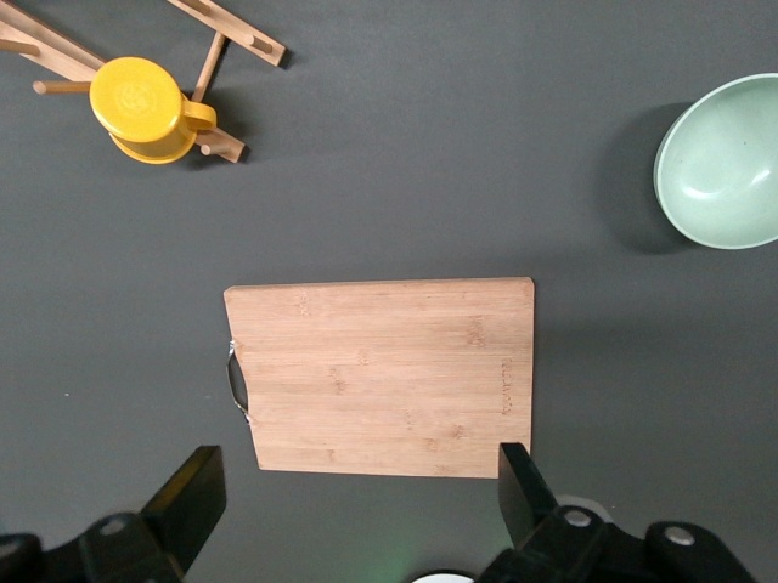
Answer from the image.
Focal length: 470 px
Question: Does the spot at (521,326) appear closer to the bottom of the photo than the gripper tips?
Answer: No.

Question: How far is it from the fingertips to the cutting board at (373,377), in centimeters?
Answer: It measures 36.1 centimetres.

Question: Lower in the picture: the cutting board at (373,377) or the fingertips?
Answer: The fingertips are lower in the picture.

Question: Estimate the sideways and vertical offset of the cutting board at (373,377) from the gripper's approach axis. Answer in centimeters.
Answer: Move 1.1 centimetres left and 5.8 centimetres down.

